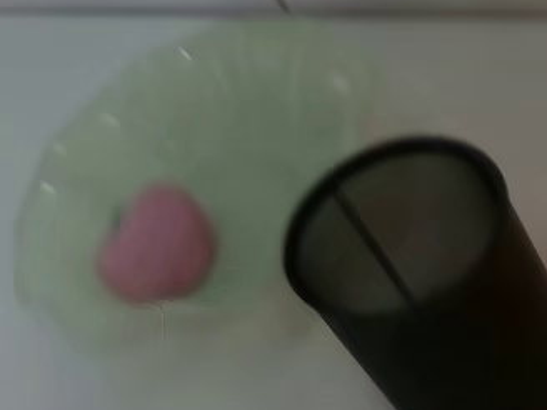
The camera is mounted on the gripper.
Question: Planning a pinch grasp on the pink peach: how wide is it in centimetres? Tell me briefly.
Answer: Best guess: 5.6 cm.

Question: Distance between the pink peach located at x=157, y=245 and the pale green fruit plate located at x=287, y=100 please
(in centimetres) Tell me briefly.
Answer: Best guess: 12.4 cm.

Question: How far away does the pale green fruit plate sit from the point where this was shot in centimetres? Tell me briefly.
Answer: Its depth is about 57.7 cm.

